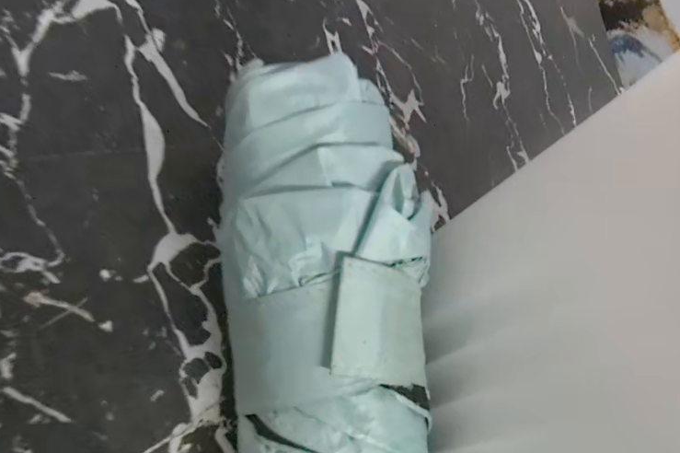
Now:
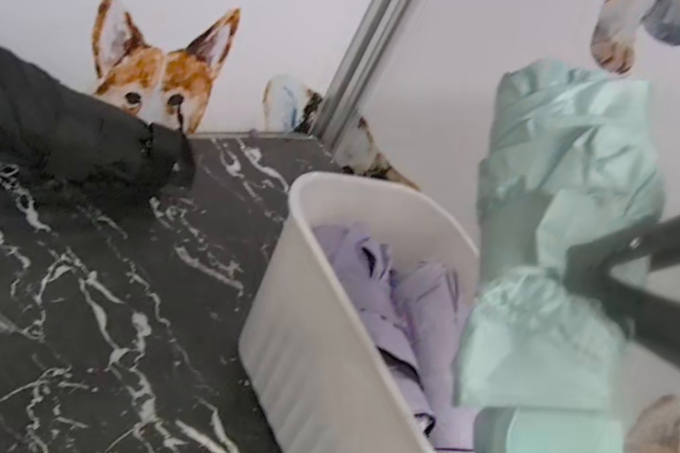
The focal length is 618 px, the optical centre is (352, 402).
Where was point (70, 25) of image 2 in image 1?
out of view
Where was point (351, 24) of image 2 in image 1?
out of view
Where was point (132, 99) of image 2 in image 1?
out of view
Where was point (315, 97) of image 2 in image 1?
out of view
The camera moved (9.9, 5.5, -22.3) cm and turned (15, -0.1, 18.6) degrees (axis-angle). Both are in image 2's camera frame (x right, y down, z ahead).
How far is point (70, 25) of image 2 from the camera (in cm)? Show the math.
Match in image 1: out of view, so can't triangulate
Depth by eye ~ 46.9 cm
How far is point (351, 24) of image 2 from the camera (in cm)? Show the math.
Match in image 1: out of view, so can't triangulate
Depth by eye ~ 67.7 cm
